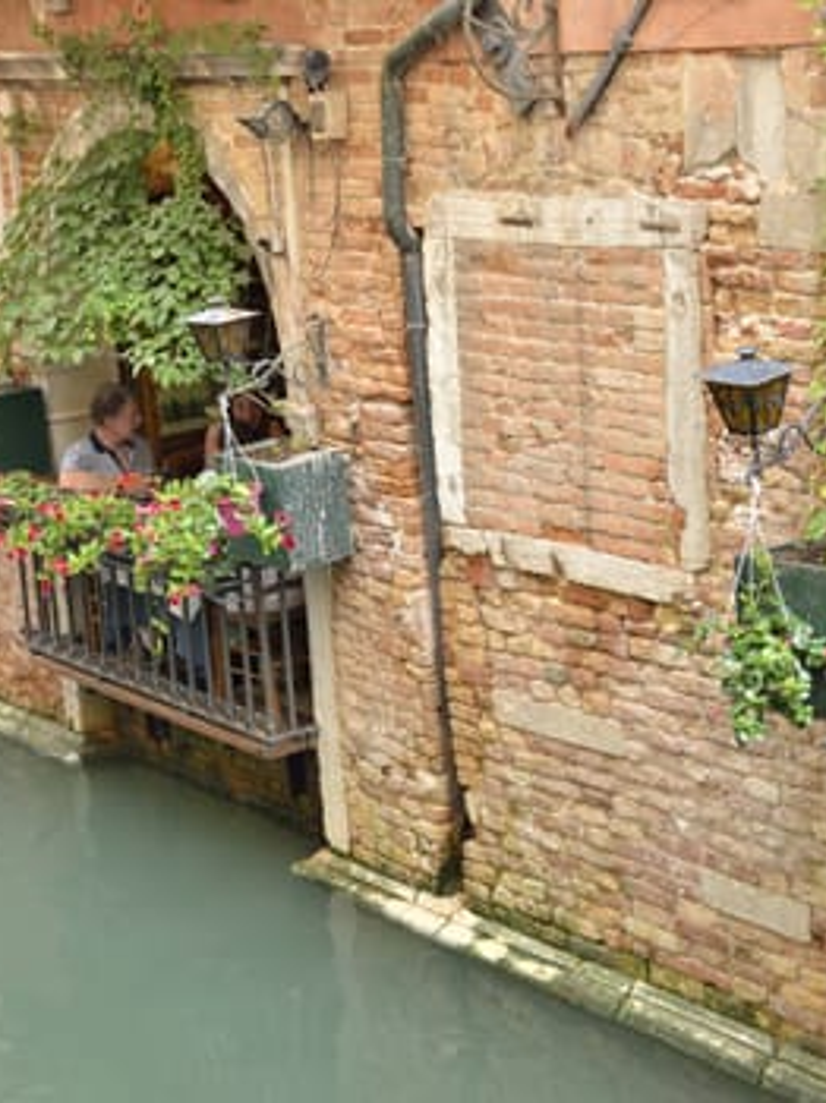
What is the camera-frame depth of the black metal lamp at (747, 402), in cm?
578.1
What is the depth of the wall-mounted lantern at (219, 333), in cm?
774.2
